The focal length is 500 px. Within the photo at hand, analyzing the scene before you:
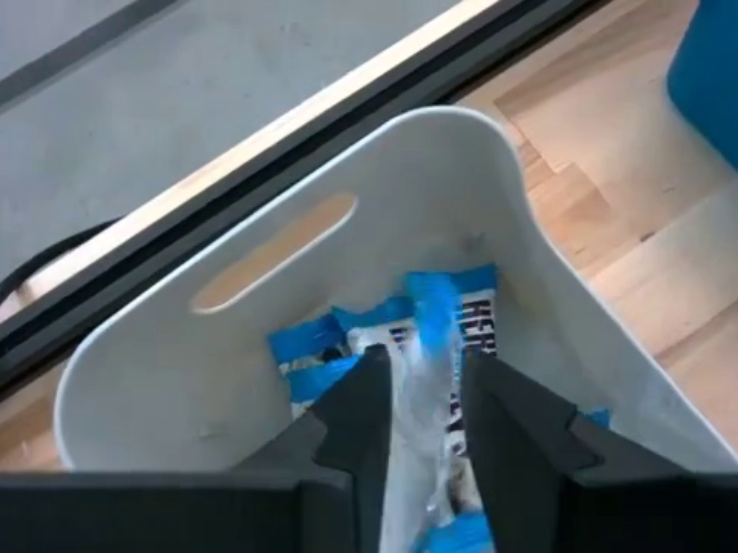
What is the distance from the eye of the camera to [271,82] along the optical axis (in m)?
1.186

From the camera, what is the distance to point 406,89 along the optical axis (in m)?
0.210

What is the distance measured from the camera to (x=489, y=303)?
0.182 metres

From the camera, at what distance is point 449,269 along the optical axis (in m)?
0.192

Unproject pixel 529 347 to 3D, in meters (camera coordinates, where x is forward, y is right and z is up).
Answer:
(0.186, 0.061, -0.027)

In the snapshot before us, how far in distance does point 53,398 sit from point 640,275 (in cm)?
24.5

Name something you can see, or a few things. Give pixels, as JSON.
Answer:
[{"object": "clear bin", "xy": [560, 332]}]

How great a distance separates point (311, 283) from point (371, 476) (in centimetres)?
10.5

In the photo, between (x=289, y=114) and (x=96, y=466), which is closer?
(x=96, y=466)

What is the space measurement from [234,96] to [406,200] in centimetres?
116.0

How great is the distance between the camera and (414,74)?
0.207m

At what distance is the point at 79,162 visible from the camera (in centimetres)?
120.2

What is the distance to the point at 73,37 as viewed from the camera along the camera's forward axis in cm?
130.2

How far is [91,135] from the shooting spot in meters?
1.217

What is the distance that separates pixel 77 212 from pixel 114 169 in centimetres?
13.0

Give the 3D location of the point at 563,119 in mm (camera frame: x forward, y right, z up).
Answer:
(213, 84, 68)

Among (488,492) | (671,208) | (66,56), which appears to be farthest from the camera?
(66,56)

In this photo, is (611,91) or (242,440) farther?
(611,91)
